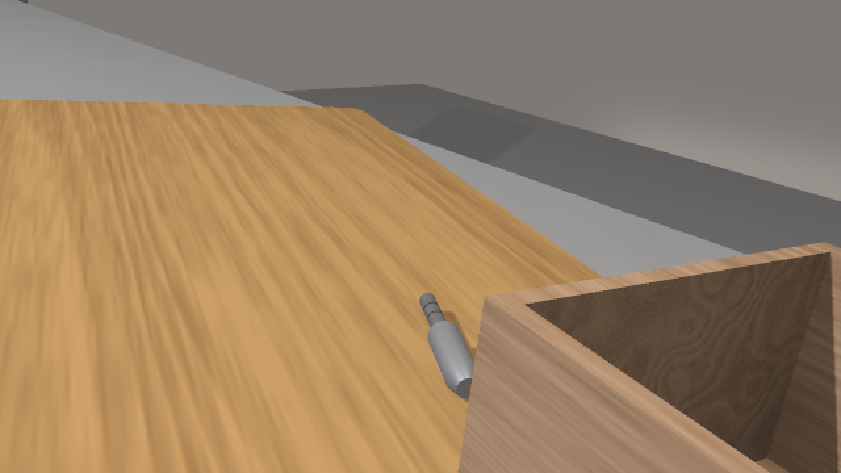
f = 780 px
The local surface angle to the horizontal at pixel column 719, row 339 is 90°.
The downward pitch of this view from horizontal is 20°.
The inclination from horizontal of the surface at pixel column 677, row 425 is 1°.
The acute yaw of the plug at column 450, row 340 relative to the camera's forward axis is 13°.
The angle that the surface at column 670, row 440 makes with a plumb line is 1°.
